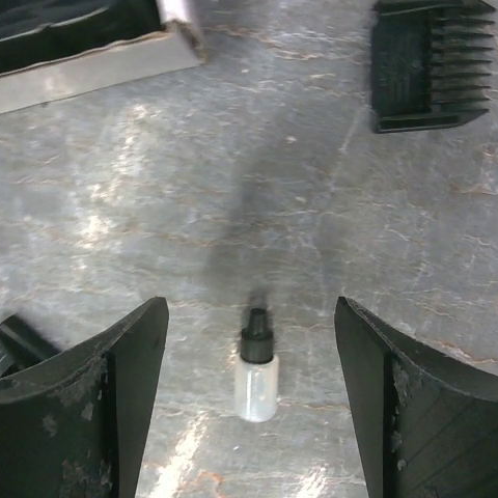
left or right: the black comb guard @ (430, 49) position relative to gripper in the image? right
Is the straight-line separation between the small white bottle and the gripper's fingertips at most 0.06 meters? yes
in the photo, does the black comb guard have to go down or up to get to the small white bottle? down
